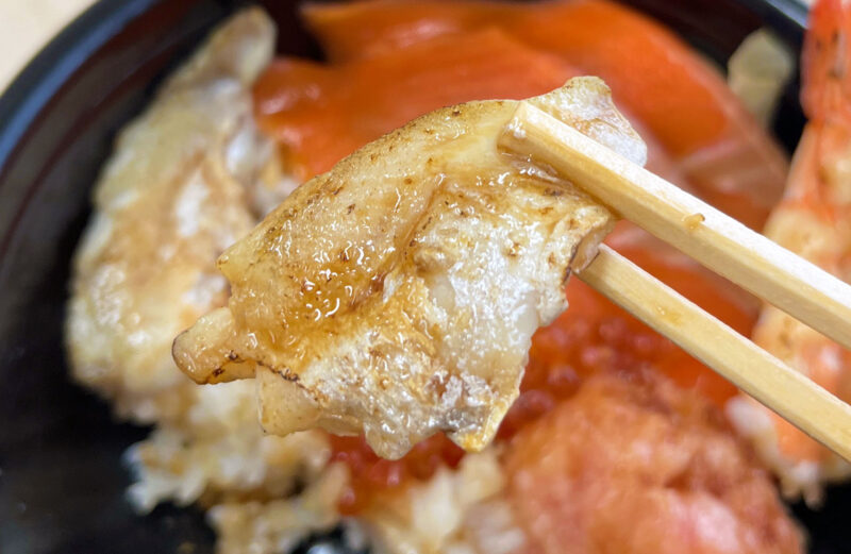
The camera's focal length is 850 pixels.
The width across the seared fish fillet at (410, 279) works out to 32mm.
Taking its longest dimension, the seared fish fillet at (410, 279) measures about 53mm.
